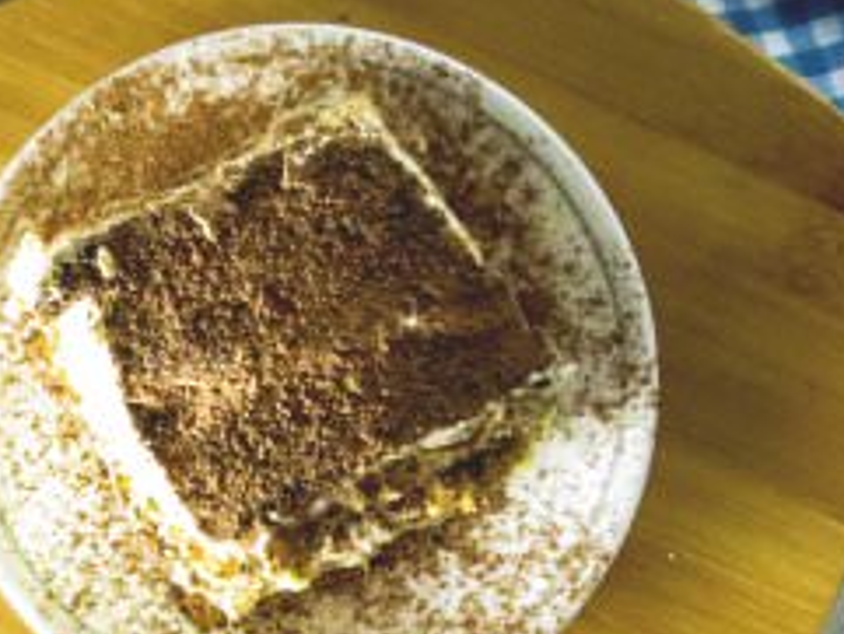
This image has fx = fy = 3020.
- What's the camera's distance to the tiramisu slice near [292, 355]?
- about 63.7 cm
